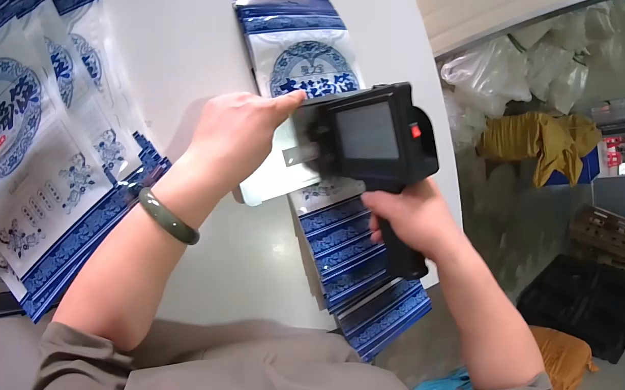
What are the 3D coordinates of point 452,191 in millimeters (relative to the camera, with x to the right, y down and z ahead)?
(244, -6, 507)

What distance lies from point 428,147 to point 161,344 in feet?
1.164

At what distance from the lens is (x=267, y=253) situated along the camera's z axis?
40.6 cm

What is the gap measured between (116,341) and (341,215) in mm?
292

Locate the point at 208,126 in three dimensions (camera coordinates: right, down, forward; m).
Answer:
(-0.097, -0.064, 0.276)

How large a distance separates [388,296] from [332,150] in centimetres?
22.9

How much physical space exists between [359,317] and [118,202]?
0.333 metres

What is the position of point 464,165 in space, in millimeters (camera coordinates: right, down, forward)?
(800, -155, 1506)

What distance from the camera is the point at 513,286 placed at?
181.5cm

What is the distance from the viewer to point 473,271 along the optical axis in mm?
267

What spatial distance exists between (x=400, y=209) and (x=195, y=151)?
198 mm

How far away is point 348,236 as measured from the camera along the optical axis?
387 millimetres

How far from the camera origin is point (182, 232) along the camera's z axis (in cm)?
25.1

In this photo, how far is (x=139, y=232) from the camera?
227 millimetres

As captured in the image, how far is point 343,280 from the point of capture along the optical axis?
373 millimetres

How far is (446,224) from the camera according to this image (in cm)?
28.1

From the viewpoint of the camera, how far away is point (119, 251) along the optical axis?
21.8 cm

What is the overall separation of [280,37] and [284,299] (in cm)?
33.4
